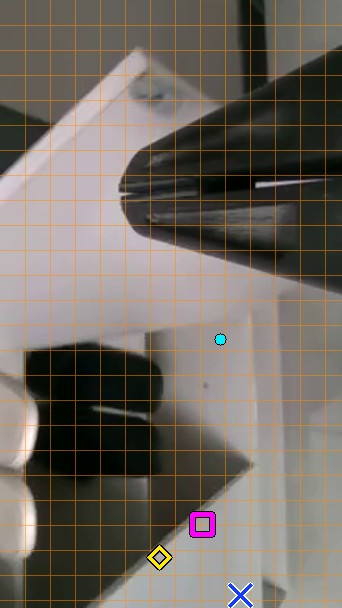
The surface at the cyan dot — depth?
38.1 inches
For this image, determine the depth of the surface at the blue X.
34.9 inches
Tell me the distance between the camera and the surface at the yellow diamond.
25.5 inches
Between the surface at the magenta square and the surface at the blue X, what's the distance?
8.0 inches
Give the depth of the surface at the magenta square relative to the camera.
30.3 inches
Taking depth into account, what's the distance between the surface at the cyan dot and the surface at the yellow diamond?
16.1 inches
